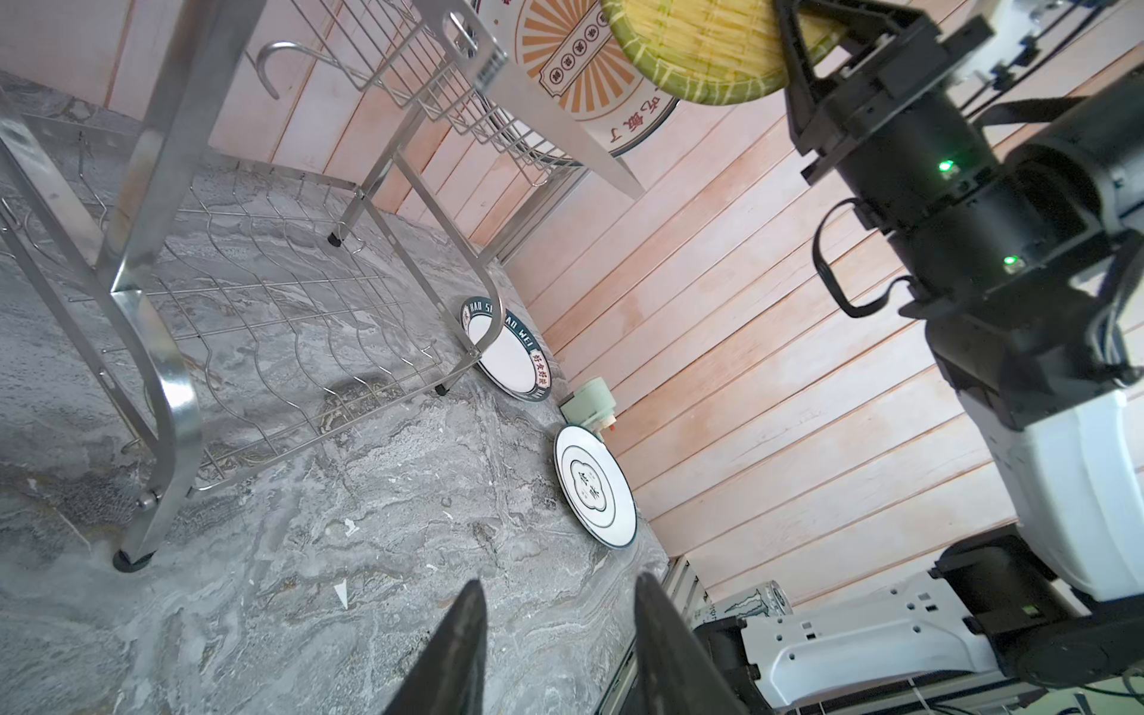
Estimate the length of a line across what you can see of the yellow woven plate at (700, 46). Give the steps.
True size ≈ 9.8 cm
Edges: (624, 52), (780, 52)
Apparent size = 780 − 624 = 156 px
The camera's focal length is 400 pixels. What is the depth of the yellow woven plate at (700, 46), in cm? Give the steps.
Depth = focal length × true size ÷ apparent size = 400 × 9.8 ÷ 156 = 25.1 cm
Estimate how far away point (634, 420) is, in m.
0.834
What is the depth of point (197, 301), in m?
0.351
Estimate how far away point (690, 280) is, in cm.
77.7
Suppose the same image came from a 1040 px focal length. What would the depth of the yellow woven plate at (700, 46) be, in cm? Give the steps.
Depth = focal length × true size ÷ apparent size = 1040 × 9.8 ÷ 156 = 65.3 cm
